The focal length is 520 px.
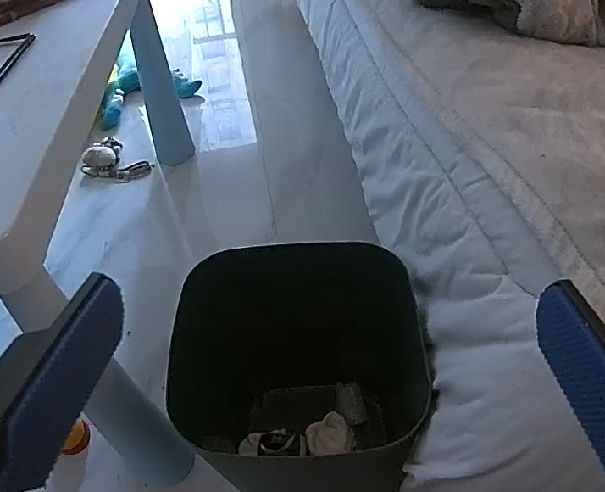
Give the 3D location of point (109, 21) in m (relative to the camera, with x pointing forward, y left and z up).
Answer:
(0.546, 0.233, 0.255)

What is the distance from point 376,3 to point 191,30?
1.097 meters

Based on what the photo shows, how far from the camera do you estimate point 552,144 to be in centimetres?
34.8

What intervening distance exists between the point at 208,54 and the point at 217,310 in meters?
1.060

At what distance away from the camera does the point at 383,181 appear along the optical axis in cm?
58.3

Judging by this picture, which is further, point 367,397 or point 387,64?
point 367,397

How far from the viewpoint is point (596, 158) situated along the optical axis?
0.327 metres

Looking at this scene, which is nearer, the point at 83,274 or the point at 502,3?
the point at 502,3

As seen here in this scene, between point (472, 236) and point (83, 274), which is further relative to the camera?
point (83, 274)

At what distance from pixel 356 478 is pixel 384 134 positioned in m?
0.359

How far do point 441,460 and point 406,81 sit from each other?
1.160 ft

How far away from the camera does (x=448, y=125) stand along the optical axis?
1.384 ft

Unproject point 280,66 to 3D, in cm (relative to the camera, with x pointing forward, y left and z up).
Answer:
(132.2, 6.0, 47.2)

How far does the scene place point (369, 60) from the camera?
24.09 inches

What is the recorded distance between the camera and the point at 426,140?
1.534 ft

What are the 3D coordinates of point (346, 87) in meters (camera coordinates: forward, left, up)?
(0.701, -0.062, 0.219)

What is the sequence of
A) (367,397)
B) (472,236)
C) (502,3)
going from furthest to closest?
(367,397) > (502,3) > (472,236)

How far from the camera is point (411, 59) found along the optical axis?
0.498m

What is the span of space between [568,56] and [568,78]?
0.174 ft

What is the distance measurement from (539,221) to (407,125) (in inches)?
8.63

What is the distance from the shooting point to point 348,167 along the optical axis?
102.4cm

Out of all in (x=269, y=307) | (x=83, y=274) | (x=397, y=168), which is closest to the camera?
(x=397, y=168)

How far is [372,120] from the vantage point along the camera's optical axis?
1.955ft
